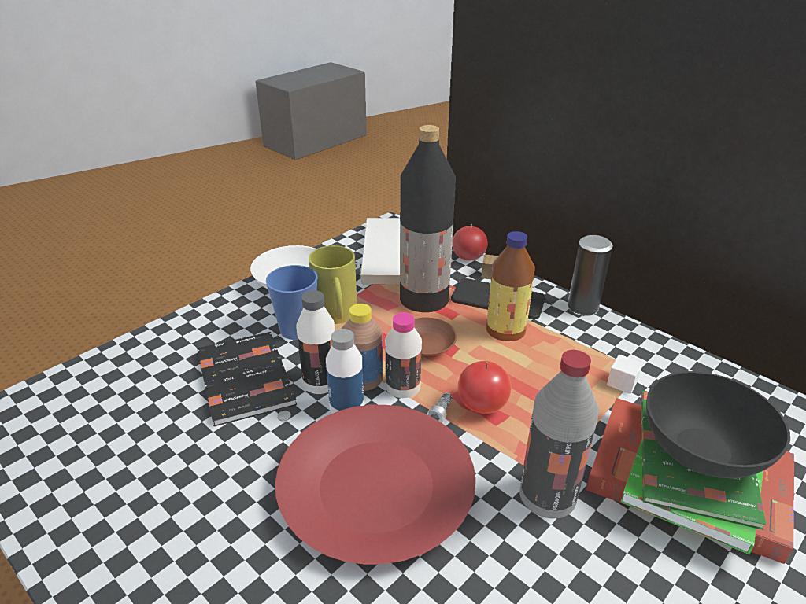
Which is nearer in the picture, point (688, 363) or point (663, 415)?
point (663, 415)

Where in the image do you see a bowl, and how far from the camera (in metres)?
(434,335), 1.042 metres

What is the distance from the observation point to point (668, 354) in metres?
1.012

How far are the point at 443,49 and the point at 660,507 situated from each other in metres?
4.081

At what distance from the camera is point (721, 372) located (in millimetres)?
977

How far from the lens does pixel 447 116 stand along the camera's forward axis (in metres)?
4.254

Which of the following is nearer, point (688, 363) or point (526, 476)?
point (526, 476)

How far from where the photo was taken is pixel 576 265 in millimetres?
1060

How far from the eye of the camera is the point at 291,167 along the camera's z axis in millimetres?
3541

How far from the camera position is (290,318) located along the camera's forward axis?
1.005 metres

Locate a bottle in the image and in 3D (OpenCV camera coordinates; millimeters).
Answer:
(314, 341), at (-122, 55, 877)

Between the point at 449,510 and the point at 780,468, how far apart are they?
415 mm

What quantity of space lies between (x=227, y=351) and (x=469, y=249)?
48.8 centimetres

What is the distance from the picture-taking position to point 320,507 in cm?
76.2

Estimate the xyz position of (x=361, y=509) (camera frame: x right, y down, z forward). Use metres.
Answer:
(-0.050, 0.248, 0.762)

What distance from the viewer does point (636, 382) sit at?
37.36 inches

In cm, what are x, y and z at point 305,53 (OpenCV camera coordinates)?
(-58.3, -149.4, 381.5)

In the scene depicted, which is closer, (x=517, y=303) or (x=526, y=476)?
(x=526, y=476)

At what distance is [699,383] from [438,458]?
1.135ft
